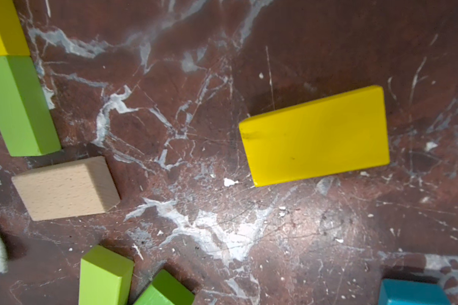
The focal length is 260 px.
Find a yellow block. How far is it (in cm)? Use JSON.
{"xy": [326, 136], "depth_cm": 10.9}
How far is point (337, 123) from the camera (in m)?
0.106
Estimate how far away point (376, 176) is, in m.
0.125
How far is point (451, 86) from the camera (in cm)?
10.6
